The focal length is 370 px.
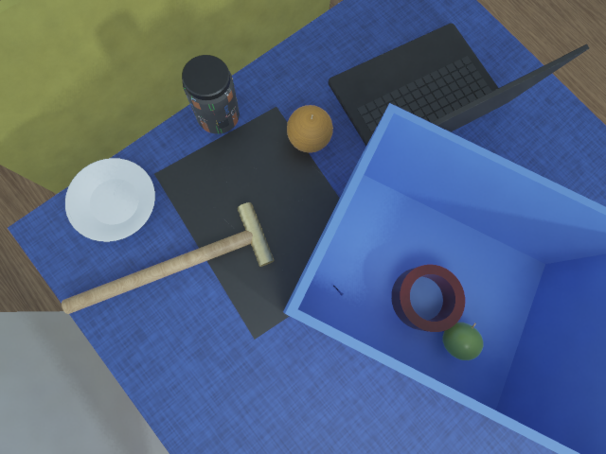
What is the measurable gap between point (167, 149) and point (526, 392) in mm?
724

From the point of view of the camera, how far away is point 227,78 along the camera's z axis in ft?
1.919

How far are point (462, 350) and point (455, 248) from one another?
0.183m

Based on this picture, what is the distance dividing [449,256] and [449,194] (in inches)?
4.94

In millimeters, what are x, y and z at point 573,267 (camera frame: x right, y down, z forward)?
(441, 66, 608)

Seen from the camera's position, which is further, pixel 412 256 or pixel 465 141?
pixel 412 256

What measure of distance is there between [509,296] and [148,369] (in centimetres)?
63.1

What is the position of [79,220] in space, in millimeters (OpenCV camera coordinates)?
(-381, -10, 634)

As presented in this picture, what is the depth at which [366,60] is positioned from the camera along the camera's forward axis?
755 mm

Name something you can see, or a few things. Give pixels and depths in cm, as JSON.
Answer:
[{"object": "plate", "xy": [110, 200], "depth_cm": 65.7}, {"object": "hammer", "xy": [180, 263], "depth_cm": 61.8}, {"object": "laptop", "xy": [430, 83], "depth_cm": 73.8}, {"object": "jar", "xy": [211, 93], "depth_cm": 57.8}]

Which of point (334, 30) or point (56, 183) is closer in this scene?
point (334, 30)

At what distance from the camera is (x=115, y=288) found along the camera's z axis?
23.75 inches

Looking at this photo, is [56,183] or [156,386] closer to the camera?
[156,386]

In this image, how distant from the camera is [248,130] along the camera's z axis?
0.704m

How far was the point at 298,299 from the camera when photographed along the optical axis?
0.426m

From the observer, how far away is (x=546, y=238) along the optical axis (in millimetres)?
596

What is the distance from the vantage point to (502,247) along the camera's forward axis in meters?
0.683

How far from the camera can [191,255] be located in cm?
62.2
